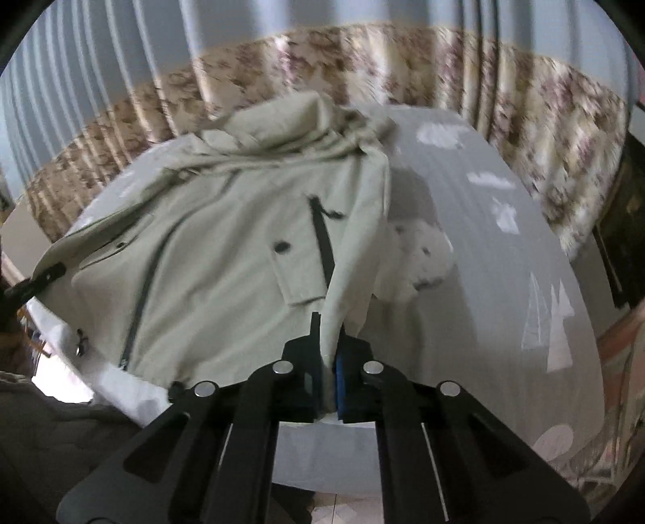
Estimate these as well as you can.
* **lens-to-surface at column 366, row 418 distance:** 6.4 cm.
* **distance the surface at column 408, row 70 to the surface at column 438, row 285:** 68.2 cm.
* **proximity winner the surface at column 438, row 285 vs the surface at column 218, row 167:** The surface at column 438, row 285.
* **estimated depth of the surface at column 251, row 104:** 66.1 cm.
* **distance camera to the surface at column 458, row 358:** 14.8 cm.
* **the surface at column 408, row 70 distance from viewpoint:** 53.8 cm.
